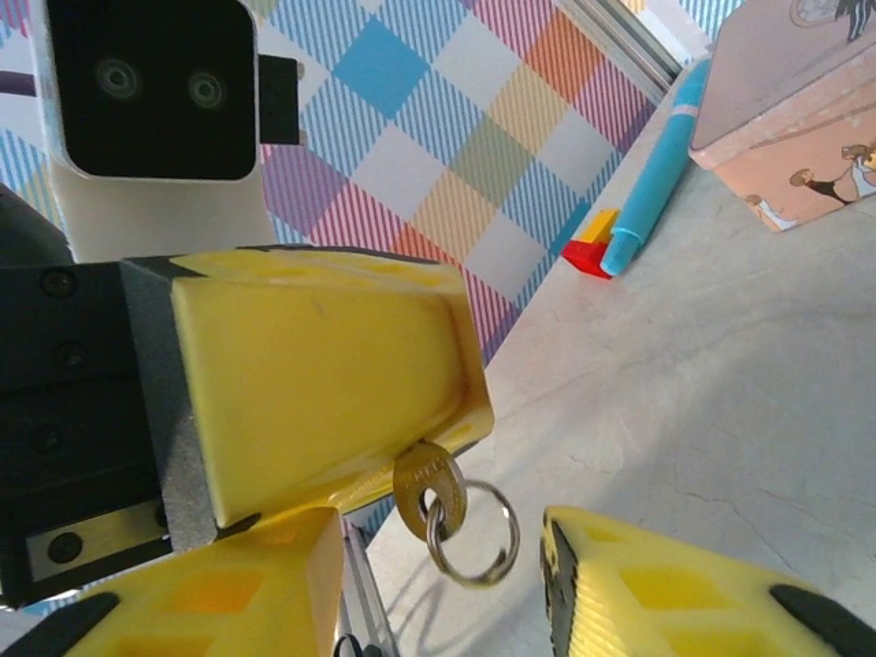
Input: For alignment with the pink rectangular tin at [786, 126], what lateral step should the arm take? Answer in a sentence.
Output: The lateral shift required before the jaws line up with the pink rectangular tin at [786, 126] is 0.197 m right.
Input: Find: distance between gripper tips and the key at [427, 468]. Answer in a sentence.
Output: Right now, the key at [427, 468] is 0.024 m from the gripper tips.
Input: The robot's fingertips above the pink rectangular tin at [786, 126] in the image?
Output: No.
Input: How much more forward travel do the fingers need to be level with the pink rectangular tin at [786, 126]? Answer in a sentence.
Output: To be level with the pink rectangular tin at [786, 126], the gripper must still advance 0.254 m.
